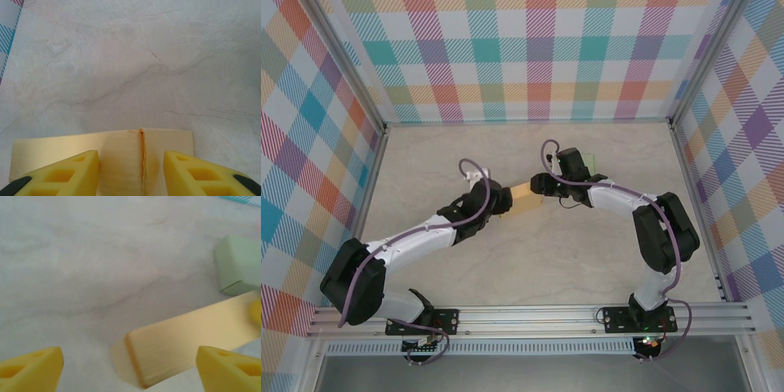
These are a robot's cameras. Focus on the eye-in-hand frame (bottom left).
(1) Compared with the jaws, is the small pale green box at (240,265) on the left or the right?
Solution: Easy: right.
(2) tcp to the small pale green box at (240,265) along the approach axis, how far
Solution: About 0.192 m.
